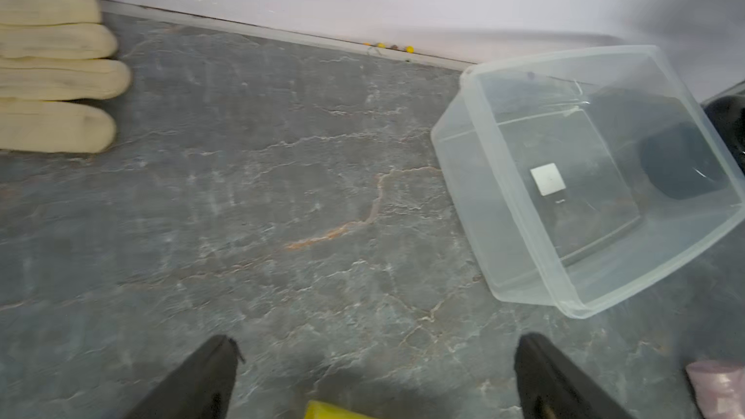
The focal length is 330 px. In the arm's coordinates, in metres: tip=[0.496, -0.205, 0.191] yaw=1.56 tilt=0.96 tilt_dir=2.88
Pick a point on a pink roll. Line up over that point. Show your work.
Pink roll: pixel (726, 393)
Where the gripper would land: (292, 341)
Gap right in the image ≈ 0.398 m
Gap up in the image ≈ -0.044 m
Image right, in the arm's axes = (cos(yaw), sin(yaw)) = (cos(1.56), sin(1.56)) = (0.011, 1.000)
Image up, in the arm's axes = (-sin(yaw), cos(yaw)) = (-1.000, 0.011)
Move = gap right × image right + gap up × image up = 0.398 × (0.011, 1.000) + (-0.044) × (-1.000, 0.011) = (0.048, 0.398) m
New position = tip + move = (0.496, -0.205) + (0.048, 0.398) = (0.544, 0.193) m
Length of the move = √(0.048² + 0.398²) = 0.401 m
Lined up already (within 0.02 m)? 0.401 ≥ 0.02, so no
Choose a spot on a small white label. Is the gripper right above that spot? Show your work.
Small white label: pixel (547, 177)
Where the gripper would land: (292, 341)
Gap right in the image ≈ 0.277 m
Gap up in the image ≈ 0.159 m
Image right, in the arm's axes = (cos(yaw), sin(yaw)) = (cos(1.56), sin(1.56)) = (0.011, 1.000)
Image up, in the arm's axes = (-sin(yaw), cos(yaw)) = (-1.000, 0.011)
Move = gap right × image right + gap up × image up = 0.277 × (0.011, 1.000) + 0.159 × (-1.000, 0.011) = (-0.156, 0.279) m
New position = tip + move = (0.496, -0.205) + (-0.156, 0.279) = (0.340, 0.074) m
Length of the move = √((-0.156)² + 0.279²) = 0.320 m
Lined up (within 0.02 m)? 0.320 ≥ 0.02, so no
